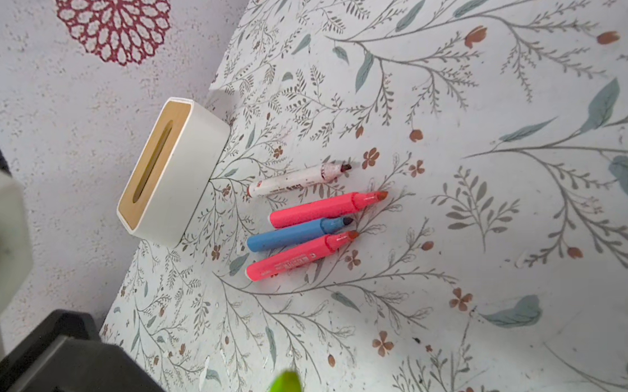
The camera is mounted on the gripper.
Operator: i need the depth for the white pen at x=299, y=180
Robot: 33.9cm, roughly.
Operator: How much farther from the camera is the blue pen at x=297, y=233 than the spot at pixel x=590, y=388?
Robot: Looks like 14.7cm.
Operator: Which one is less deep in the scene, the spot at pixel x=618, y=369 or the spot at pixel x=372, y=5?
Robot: The spot at pixel x=618, y=369 is the nearer one.
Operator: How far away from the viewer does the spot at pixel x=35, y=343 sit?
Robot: Its depth is about 11.4cm.
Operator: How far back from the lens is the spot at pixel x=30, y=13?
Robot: Approximately 51.4cm.
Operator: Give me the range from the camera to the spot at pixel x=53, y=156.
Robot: Its depth is about 55.7cm.
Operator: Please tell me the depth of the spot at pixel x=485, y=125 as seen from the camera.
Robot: 25.3cm.
